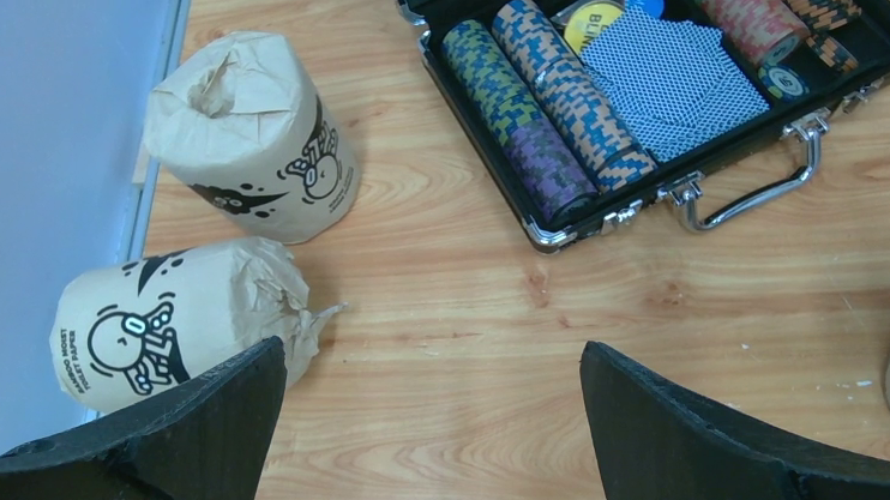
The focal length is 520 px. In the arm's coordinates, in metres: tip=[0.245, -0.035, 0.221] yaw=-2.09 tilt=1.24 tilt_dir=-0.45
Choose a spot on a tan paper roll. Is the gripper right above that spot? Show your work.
Tan paper roll: pixel (161, 315)
Spot straight below the gripper: (489, 423)
Offset right in the picture ≈ -0.177 m
Offset up in the picture ≈ 0.050 m
Picture right, in the arm's axes = (cos(yaw), sin(yaw)) = (cos(-2.09), sin(-2.09)) = (-0.496, -0.868)
Picture up, in the arm's axes = (-sin(yaw), cos(yaw)) = (0.868, -0.496)
Move = offset right * picture right + offset up * picture up = -0.177 * (-0.496, -0.868) + 0.050 * (0.868, -0.496) = (0.131, 0.129) m
New position = tip + move = (0.245, -0.035) + (0.131, 0.129) = (0.376, 0.094) m
Distance to move = sqrt(0.131^2 + 0.129^2) = 0.184 m
Lined up (within 0.02 m)? 0.184 >= 0.02, so no
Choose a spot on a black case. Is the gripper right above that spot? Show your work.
Black case: pixel (885, 40)
Spot straight below the gripper: (489, 423)
Offset right in the picture ≈ 0.286 m
Offset up in the picture ≈ 0.256 m
Picture right, in the arm's axes = (cos(yaw), sin(yaw)) = (cos(-2.09), sin(-2.09)) = (-0.496, -0.868)
Picture up, in the arm's axes = (-sin(yaw), cos(yaw)) = (0.868, -0.496)
Move = offset right * picture right + offset up * picture up = 0.286 * (-0.496, -0.868) + 0.256 * (0.868, -0.496) = (0.080, -0.375) m
New position = tip + move = (0.245, -0.035) + (0.080, -0.375) = (0.325, -0.410) m
Distance to move = sqrt(0.080^2 + (-0.375)^2) = 0.383 m
Lined up (within 0.02 m)? 0.383 >= 0.02, so no
